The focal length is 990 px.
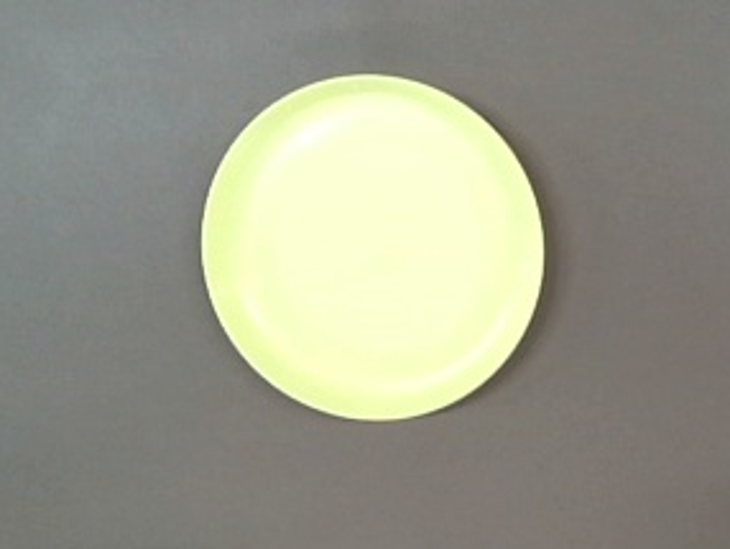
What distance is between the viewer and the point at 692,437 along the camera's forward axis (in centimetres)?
53.5

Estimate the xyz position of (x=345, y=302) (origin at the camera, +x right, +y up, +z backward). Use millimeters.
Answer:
(-9, -16, -561)

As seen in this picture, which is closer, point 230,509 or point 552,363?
point 552,363

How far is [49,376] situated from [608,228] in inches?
13.18

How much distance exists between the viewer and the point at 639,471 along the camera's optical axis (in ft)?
1.78

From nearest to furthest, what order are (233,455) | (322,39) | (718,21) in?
(718,21)
(322,39)
(233,455)

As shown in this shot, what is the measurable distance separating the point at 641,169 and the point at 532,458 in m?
0.17

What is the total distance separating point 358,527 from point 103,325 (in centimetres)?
18.8

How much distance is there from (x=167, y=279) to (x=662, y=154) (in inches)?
11.25

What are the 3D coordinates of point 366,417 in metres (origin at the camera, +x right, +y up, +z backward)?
(0.002, -0.081, -0.560)

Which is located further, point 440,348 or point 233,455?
point 233,455

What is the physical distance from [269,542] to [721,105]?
0.36 metres

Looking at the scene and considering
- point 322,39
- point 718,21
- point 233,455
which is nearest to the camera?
point 718,21

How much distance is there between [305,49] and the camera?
1.825 ft

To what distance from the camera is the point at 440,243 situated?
0.55 m

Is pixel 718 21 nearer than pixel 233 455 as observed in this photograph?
Yes

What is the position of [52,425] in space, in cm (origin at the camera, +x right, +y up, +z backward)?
(-18.2, -9.0, -60.9)

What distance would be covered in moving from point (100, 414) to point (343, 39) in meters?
0.26

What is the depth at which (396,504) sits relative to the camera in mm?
573

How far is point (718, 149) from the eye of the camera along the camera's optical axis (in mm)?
517

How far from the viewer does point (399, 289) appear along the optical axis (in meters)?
0.56

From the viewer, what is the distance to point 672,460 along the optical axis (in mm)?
538

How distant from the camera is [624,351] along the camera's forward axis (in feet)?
1.76
